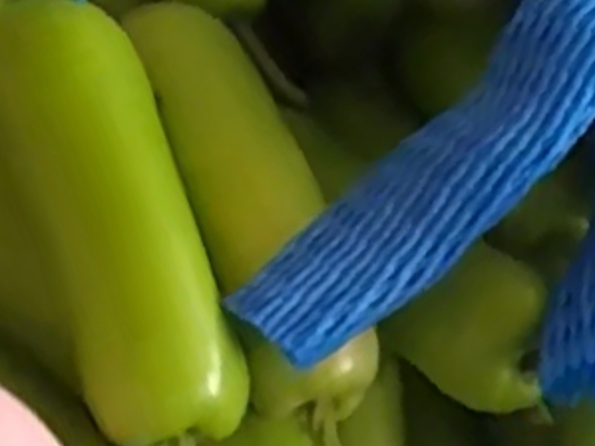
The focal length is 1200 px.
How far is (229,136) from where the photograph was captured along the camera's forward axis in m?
0.542

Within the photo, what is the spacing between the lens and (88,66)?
0.468 m

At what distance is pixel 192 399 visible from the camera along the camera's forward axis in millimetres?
422

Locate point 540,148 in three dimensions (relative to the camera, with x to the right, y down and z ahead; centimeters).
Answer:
(9.1, -2.8, 44.9)

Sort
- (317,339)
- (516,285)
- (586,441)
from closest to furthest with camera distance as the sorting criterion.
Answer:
(317,339) → (516,285) → (586,441)

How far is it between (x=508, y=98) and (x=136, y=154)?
145mm

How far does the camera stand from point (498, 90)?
46.6 cm

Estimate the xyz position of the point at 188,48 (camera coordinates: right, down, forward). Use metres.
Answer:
(-0.050, -0.080, 0.546)

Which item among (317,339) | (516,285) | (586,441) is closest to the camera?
(317,339)

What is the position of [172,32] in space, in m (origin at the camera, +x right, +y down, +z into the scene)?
(-0.058, -0.088, 0.549)

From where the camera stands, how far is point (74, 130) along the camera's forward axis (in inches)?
18.47

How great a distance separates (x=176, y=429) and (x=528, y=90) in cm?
18.4

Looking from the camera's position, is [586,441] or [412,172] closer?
[412,172]

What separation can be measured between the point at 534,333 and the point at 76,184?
7.27 inches

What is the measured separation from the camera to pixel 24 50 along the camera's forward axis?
487 mm

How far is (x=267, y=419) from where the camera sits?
0.452 m

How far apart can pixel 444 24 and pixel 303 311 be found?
214mm

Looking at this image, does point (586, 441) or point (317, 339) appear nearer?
point (317, 339)

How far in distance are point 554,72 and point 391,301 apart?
11.2cm

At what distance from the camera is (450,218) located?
0.444 metres

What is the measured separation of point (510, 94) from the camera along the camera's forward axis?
46.4 cm

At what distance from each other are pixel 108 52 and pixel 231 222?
4.19 inches
